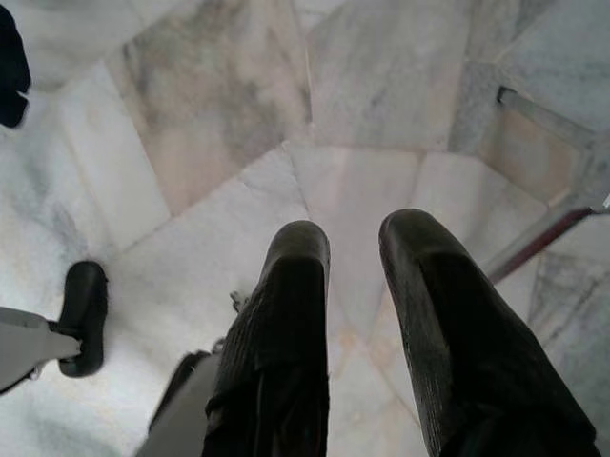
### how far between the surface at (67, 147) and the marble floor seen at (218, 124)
27.0 cm

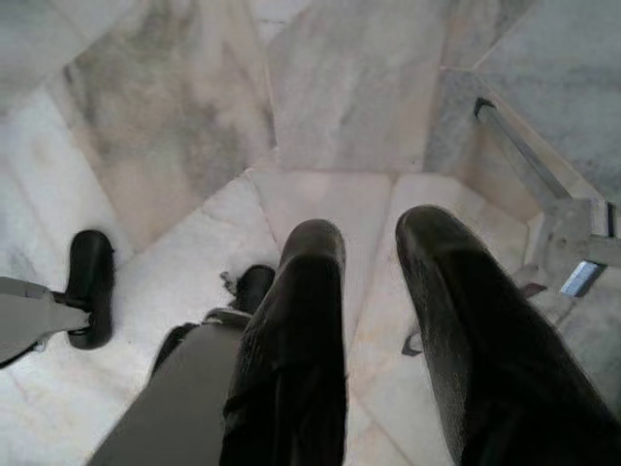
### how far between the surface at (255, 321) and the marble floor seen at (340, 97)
61.5 cm

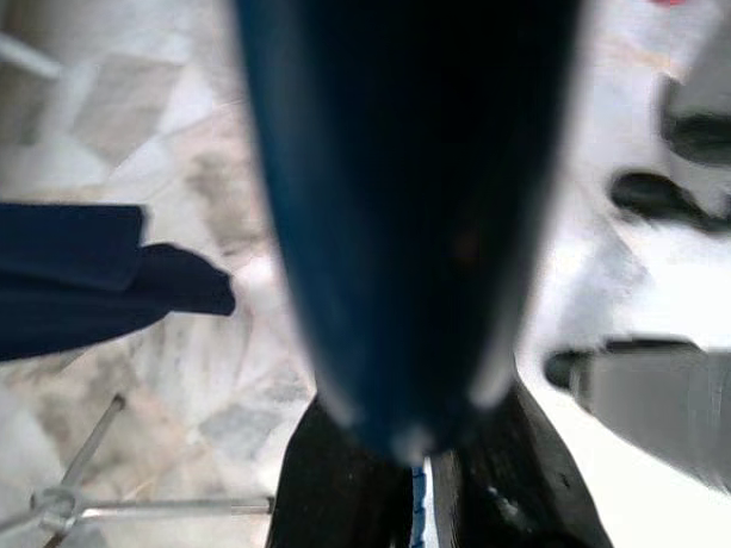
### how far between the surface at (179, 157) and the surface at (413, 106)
109.4 cm

